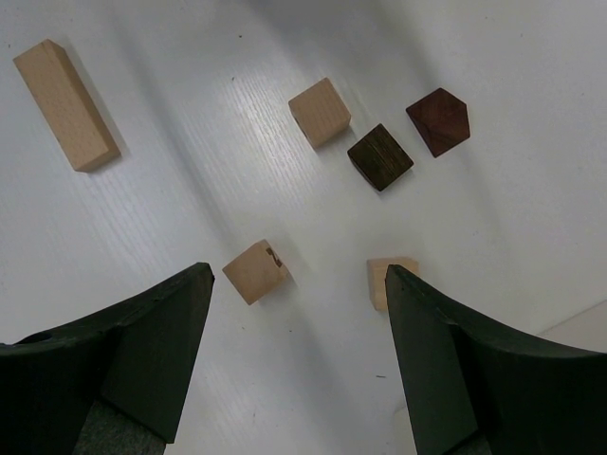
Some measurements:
Pick the nearer of pixel x=223, y=163 and pixel x=526, y=418.
A) pixel x=223, y=163 B) pixel x=526, y=418
B)
Camera distance of pixel x=233, y=342?
A) 0.188 meters B) 0.272 meters
B)
Camera distance of pixel x=119, y=202?
A) 0.567 meters B) 0.188 meters C) 0.271 meters D) 0.392 meters
C)
